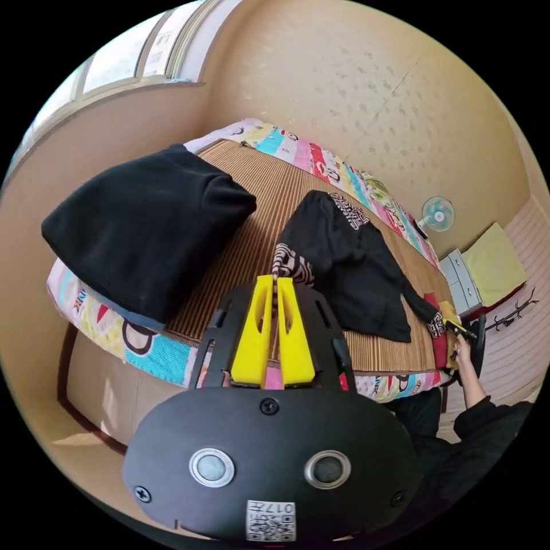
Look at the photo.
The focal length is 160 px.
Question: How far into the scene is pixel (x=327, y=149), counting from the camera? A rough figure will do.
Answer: 1.19 m

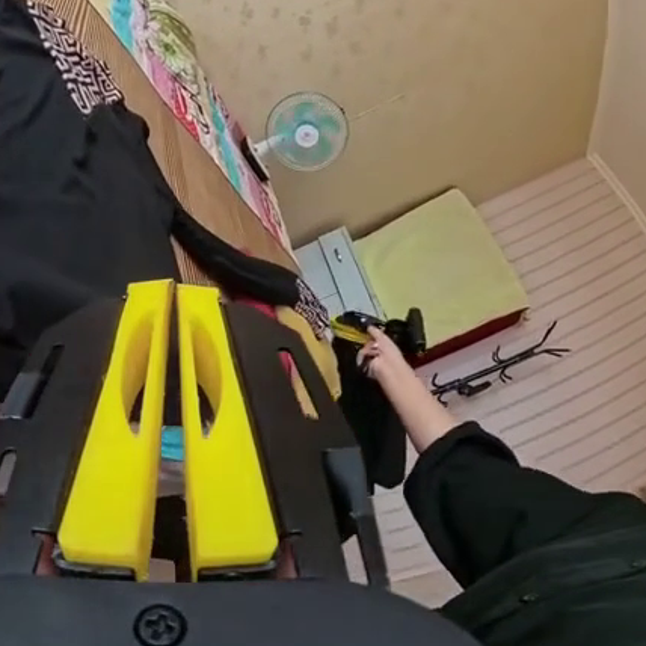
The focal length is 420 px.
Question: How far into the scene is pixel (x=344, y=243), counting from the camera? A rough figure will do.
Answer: 2.90 m

